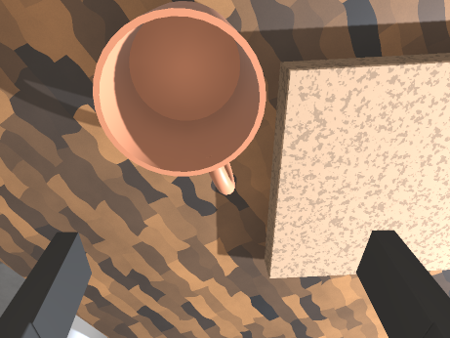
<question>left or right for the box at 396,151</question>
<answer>right</answer>
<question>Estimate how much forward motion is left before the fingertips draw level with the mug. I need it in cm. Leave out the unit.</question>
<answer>13.1</answer>
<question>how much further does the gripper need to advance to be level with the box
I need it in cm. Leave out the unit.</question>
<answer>11.4</answer>
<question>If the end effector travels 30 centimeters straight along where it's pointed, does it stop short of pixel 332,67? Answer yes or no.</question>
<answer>No.</answer>
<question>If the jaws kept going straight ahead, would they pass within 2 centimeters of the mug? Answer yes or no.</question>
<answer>No.</answer>
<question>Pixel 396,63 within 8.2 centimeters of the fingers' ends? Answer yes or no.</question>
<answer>No.</answer>
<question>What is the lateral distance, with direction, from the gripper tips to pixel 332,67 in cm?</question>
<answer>right by 7.3</answer>
